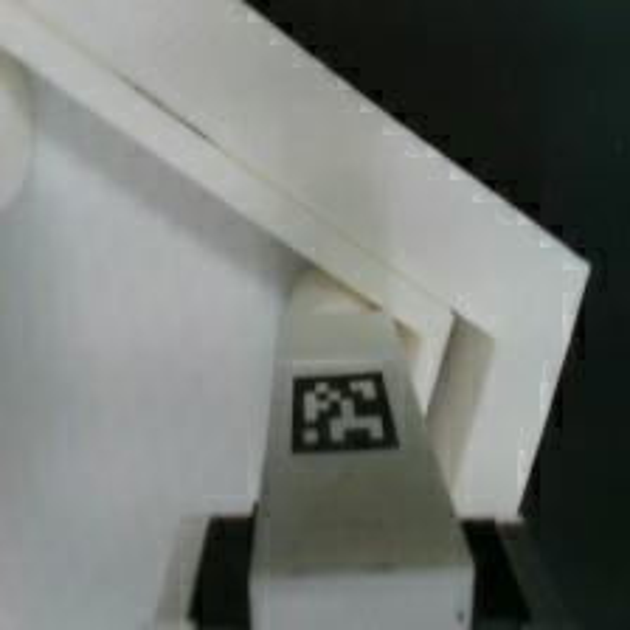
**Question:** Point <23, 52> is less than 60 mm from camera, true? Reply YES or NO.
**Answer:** NO

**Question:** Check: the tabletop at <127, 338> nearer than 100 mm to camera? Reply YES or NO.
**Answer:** NO

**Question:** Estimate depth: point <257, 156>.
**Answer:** ~114 mm

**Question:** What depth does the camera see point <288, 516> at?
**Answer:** ~65 mm

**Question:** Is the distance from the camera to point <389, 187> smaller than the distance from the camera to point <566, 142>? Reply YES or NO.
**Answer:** YES

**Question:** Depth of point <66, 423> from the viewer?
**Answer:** ~153 mm

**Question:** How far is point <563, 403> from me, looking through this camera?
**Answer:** ~159 mm

